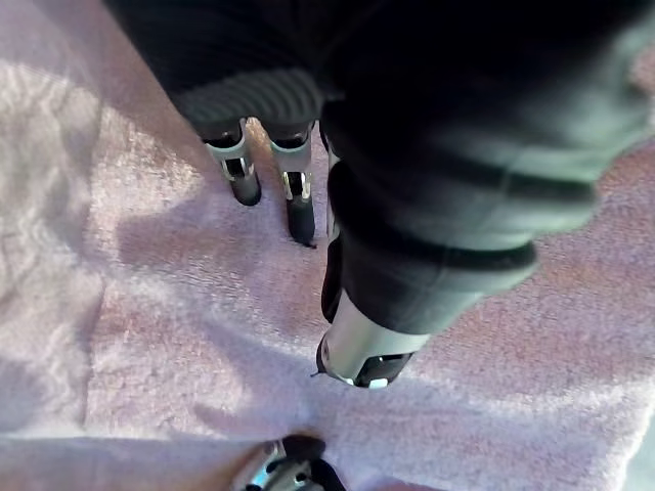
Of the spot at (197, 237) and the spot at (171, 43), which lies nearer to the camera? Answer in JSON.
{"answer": "spot at (171, 43)"}
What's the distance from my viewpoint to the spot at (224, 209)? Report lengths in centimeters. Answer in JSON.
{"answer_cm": 18.0}
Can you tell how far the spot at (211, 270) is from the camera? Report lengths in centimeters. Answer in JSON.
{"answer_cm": 17.2}
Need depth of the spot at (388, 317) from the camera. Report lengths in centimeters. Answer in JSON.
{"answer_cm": 7.8}
